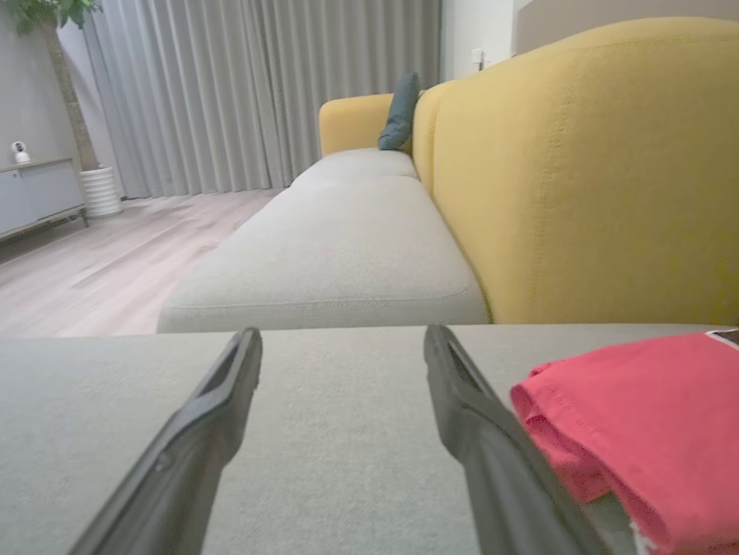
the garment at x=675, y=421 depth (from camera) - 0.22 m.
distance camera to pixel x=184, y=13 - 3.36 m.
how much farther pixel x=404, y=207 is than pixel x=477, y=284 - 0.36 m.
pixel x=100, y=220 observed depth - 3.10 m.
